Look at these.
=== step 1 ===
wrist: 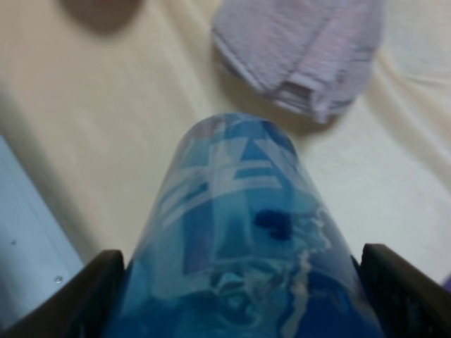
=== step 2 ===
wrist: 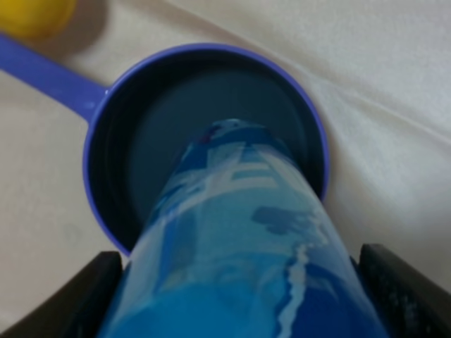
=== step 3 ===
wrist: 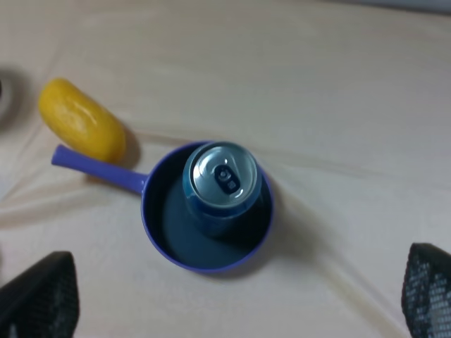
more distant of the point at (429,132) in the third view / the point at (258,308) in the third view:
The point at (429,132) in the third view.
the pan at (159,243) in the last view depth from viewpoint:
0.474 m.
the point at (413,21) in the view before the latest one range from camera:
0.288 m.
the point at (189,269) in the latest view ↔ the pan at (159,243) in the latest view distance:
0.048 m.
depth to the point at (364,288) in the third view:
0.492 m.
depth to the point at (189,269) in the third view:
0.452 m.
